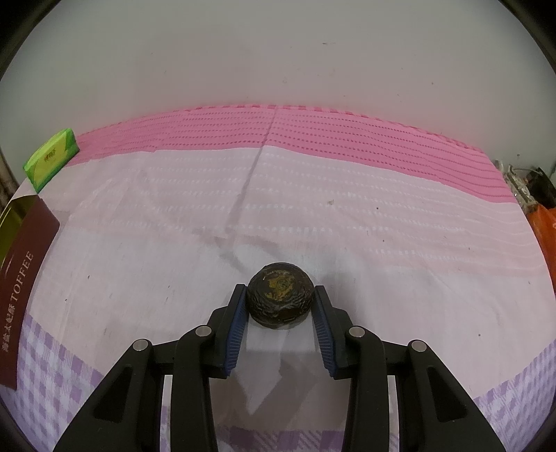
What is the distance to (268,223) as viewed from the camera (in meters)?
0.158

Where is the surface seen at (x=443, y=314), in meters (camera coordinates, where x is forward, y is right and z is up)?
(0.117, 0.123, -0.059)

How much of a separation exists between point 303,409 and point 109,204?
0.248 m

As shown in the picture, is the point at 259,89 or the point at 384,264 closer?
the point at 384,264

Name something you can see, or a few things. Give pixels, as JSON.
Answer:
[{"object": "tissue box", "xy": [52, 158]}, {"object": "tray", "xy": [21, 250]}]

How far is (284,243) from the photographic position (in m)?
0.149

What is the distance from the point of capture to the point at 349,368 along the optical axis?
64 mm

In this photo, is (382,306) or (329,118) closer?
(382,306)

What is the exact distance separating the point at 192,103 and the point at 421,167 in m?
0.388

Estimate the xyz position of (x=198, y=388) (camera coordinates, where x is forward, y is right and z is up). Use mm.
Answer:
(49, -24, -46)

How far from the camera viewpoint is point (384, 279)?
13.6 centimetres

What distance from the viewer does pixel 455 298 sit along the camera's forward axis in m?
0.124

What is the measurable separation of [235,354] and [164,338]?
2.30 inches

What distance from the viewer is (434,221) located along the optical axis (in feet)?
0.568

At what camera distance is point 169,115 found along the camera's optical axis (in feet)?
0.999

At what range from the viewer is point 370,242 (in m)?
0.155

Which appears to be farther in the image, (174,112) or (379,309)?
(174,112)

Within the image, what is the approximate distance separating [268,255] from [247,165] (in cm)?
10.7
